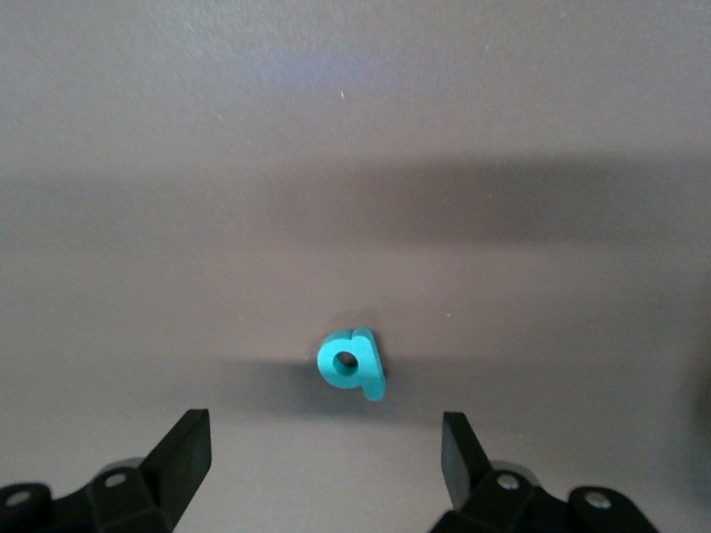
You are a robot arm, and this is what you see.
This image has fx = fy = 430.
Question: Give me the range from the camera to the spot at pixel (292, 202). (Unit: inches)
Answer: about 6.4 in

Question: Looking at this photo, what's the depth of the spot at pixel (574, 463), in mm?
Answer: about 191 mm

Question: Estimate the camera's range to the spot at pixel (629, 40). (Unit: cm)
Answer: about 13.4 cm

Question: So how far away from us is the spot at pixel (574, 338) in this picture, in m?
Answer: about 0.170 m

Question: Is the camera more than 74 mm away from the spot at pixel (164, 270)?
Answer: yes

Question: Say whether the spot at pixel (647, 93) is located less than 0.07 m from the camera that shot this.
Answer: no

